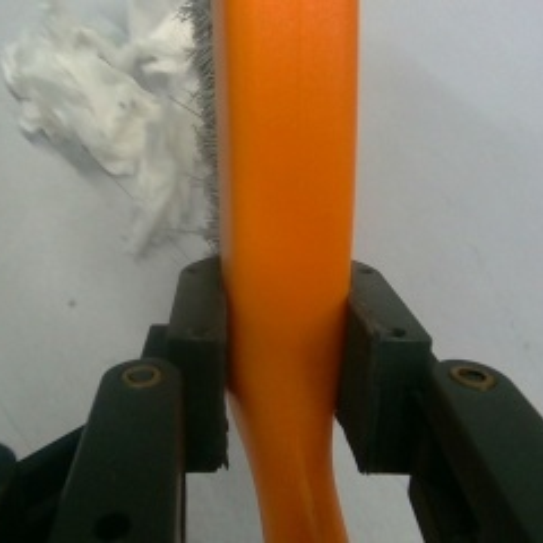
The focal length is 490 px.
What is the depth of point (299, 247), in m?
0.084
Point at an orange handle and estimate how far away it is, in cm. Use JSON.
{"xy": [283, 39], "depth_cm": 7.7}
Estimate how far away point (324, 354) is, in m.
0.089
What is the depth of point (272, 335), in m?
0.087
